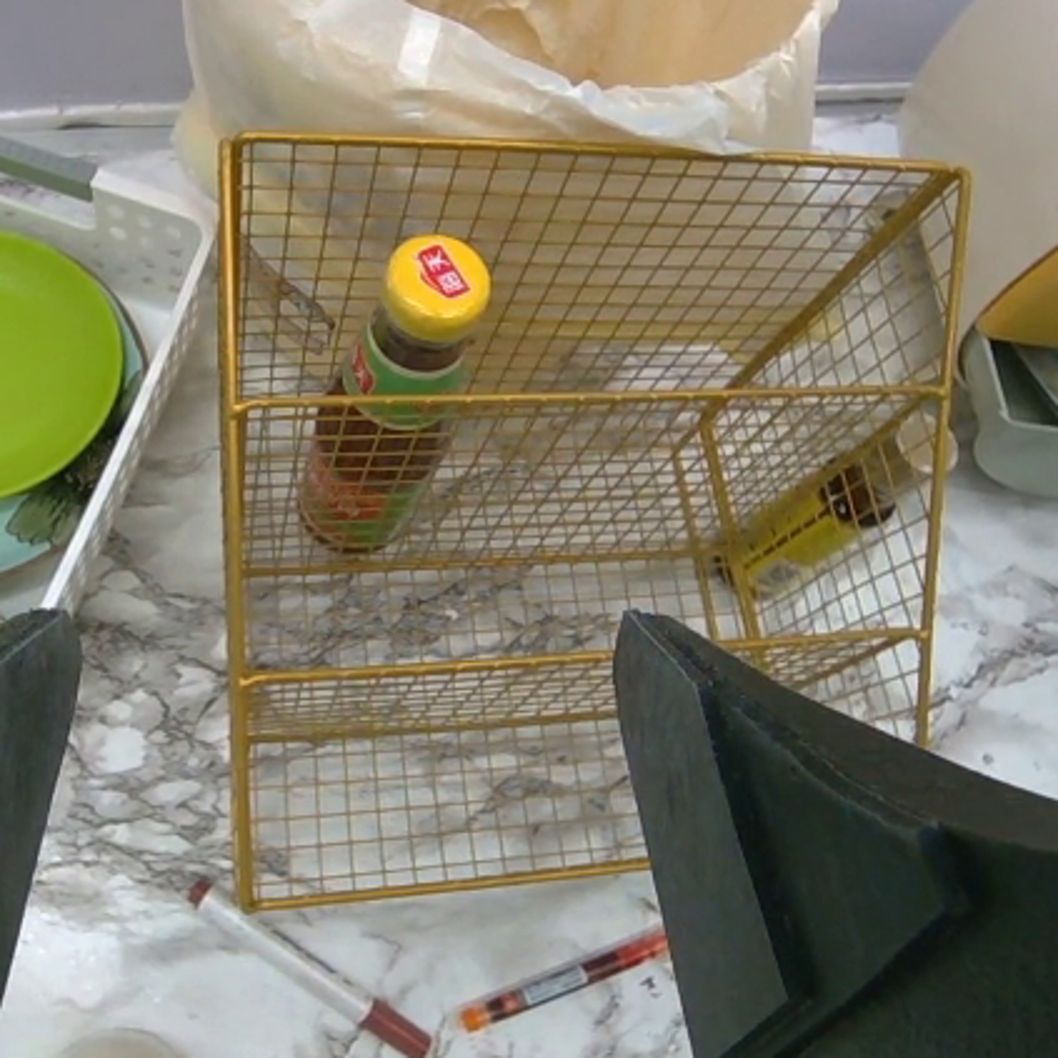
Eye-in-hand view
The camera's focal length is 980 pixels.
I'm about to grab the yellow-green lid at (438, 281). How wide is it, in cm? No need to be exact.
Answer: About 3 cm
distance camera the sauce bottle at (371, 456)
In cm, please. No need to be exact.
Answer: About 34 cm
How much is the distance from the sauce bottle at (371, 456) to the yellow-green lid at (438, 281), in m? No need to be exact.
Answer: About 0.07 m
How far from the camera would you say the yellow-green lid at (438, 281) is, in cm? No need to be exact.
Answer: About 30 cm
